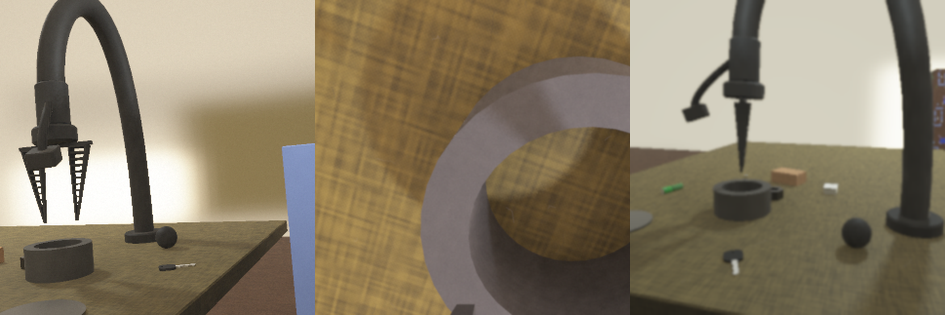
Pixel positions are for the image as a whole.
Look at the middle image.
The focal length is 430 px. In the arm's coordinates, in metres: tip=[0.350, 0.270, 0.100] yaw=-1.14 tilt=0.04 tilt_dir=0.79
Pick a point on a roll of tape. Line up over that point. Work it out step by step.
Roll of tape: at (626, 280)
Going straight down, the gripper lands at: (557, 184)
Offset right in the picture ≈ 0.027 m
Offset up in the picture ≈ -0.031 m
Picture right, in the arm's axes = (cos(yaw), sin(yaw)) = (cos(-1.14), sin(-1.14)) = (0.418, -0.909)
Picture up, in the arm's axes = (-sin(yaw), cos(yaw)) = (0.909, 0.418)
Move = offset right × picture right + offset up × picture up = 0.027 × (0.418, -0.909) + (-0.031) × (0.909, 0.418) = (-0.017, -0.038) m
Goal = tip + move = (0.350, 0.270) + (-0.017, -0.038) = (0.333, 0.232) m
Length of the move = √((-0.017)² + (-0.038)²) = 0.042 m
Lined up before moving (within 0.02 m)? 0.042 ≥ 0.02, so no
